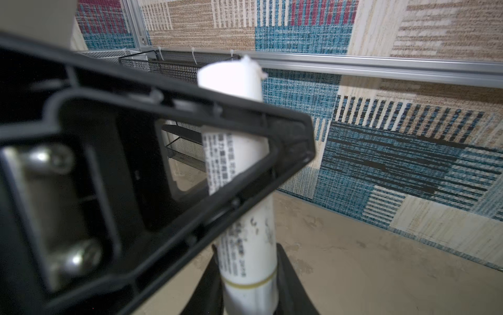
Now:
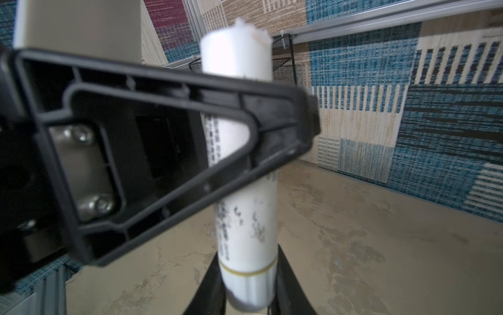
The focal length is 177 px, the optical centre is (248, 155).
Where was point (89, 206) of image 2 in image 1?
moved
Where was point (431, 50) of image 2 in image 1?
[347, 97]
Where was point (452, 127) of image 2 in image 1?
[357, 157]
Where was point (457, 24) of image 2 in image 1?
[362, 82]
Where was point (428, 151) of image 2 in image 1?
[341, 174]
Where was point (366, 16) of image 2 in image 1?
[305, 59]
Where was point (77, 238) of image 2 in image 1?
moved
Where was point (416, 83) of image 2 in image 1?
[336, 120]
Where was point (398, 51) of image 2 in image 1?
[325, 92]
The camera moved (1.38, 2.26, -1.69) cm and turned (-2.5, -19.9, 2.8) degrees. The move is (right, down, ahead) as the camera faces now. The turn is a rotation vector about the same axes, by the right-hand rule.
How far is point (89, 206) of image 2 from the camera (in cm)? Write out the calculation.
In image 1: it moved, so can't triangulate
Depth: about 5.4 cm
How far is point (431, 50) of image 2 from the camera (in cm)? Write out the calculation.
In image 1: (347, 97)
Lens distortion: small, but non-square pixels can throw off triangulation
Depth: about 31.9 cm
